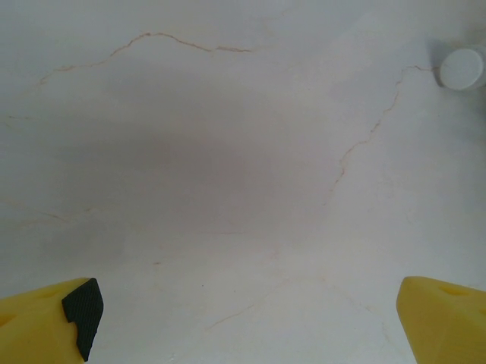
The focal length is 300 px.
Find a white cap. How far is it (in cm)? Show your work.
Location: (463, 73)
Endpoints: (462, 48), (462, 90)
Span in pixels = 90 - 48 = 42 px
Actual span: about 3.7 cm
Distance from the camera = focal length * actual span / span in pixels = 300 * 3.7 / 42 = 26.4 cm
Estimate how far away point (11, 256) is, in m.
0.125
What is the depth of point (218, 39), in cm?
19.1
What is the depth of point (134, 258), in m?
0.145
